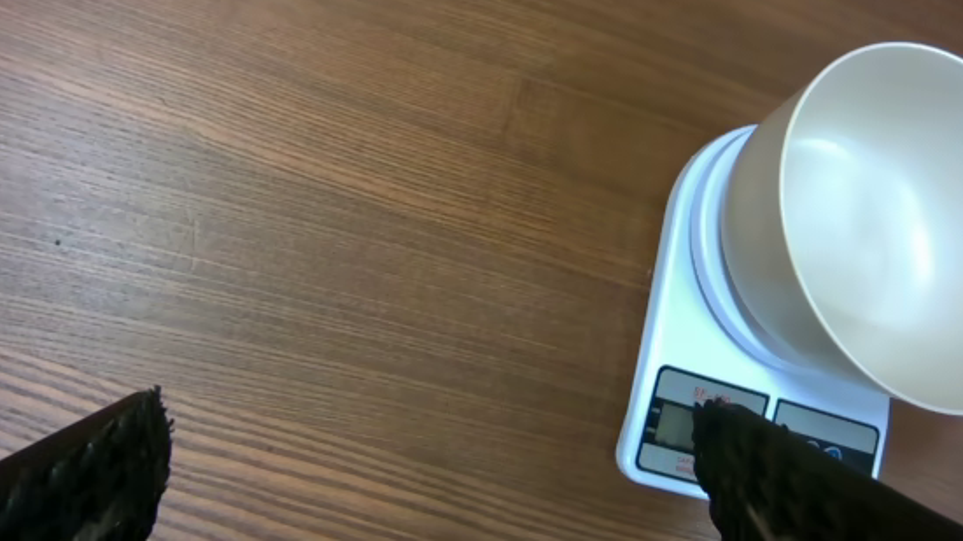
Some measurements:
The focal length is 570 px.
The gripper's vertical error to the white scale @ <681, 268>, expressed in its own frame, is 8 cm down.
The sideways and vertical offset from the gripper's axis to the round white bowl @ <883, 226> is 25 cm right and 7 cm down.
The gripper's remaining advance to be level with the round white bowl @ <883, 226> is 21 cm.
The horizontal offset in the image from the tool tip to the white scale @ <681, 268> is 13 cm right.
